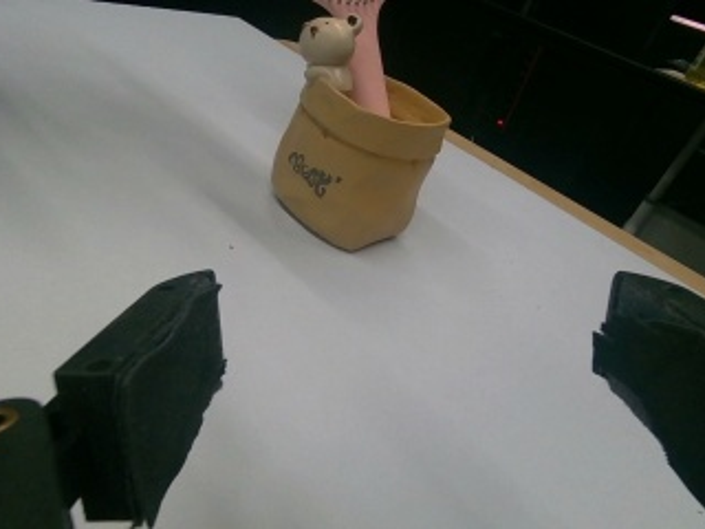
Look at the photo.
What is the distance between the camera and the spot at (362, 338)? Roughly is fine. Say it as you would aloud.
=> twenty-one centimetres
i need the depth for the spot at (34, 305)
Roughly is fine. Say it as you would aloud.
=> eighteen centimetres
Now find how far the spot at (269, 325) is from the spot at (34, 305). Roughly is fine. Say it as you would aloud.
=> nine centimetres
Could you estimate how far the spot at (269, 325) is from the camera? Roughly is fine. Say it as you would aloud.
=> twenty centimetres
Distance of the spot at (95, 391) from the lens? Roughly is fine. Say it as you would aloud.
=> six centimetres
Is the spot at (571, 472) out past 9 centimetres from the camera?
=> yes
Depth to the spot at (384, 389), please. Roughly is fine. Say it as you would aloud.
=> nineteen centimetres
